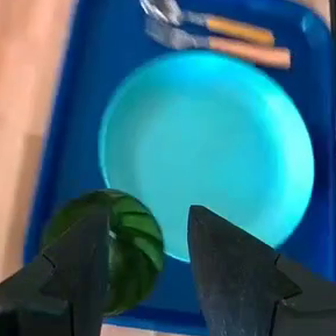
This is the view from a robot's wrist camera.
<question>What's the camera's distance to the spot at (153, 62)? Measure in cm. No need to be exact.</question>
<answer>46 centimetres</answer>
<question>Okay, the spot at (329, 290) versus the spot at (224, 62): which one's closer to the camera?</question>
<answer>The spot at (329, 290)</answer>
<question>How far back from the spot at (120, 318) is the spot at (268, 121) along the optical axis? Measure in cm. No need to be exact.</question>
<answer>10 centimetres</answer>
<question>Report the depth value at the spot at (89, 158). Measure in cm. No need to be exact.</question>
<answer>45 centimetres</answer>
